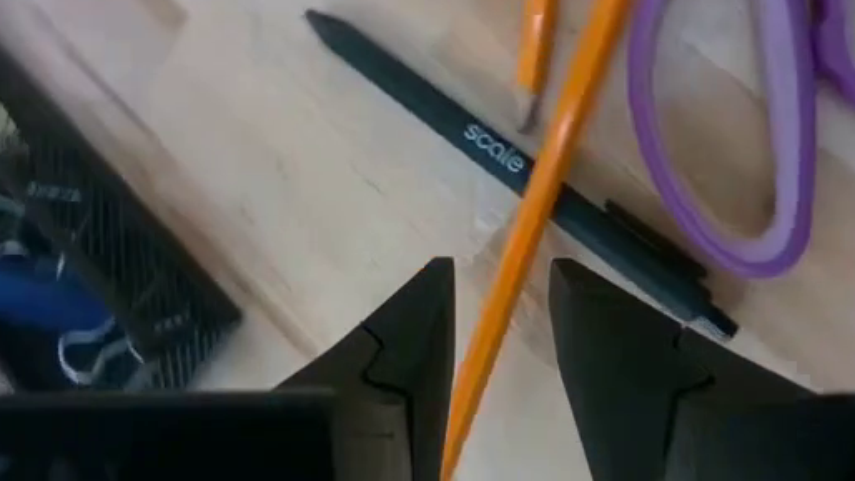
> From the wrist camera, does the orange pencil at pixel 559,147 show up left or right of the gripper?
right
> Give me the fingertip distance to the black pen at pixel 499,160. Give it in cm.
4.1
> Along the viewing direction, how far away is the orange pencil at pixel 559,147 (cm)?
13.1
